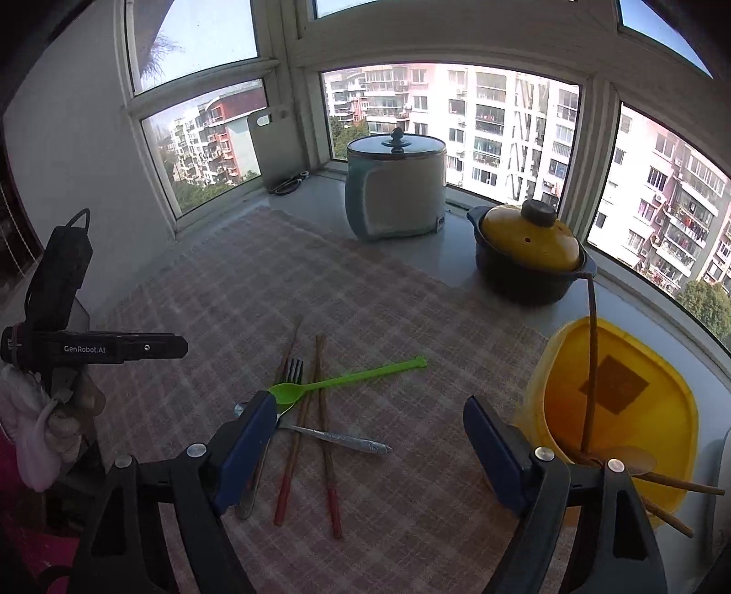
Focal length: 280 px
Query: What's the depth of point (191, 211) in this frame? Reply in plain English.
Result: Roughly 59.1 centimeters.
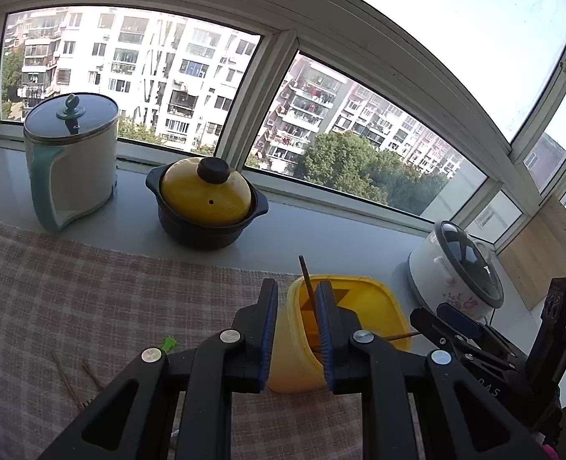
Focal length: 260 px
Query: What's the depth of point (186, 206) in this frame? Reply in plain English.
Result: Roughly 33.4 centimeters.
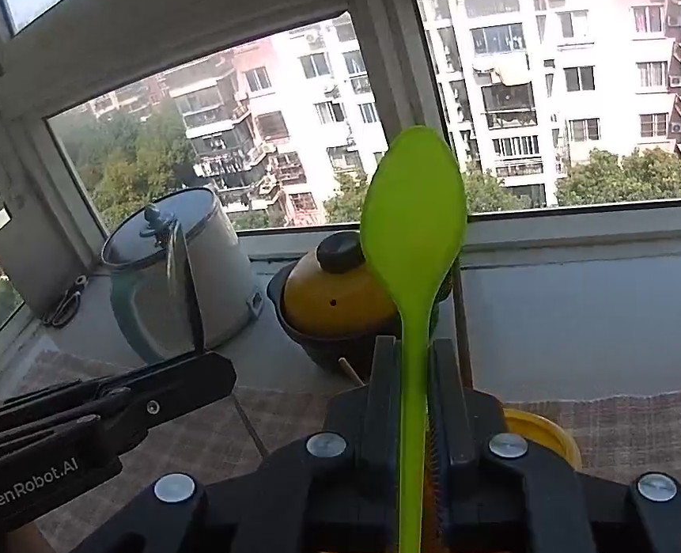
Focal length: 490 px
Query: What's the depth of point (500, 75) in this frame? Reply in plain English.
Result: Roughly 46.5 centimeters.
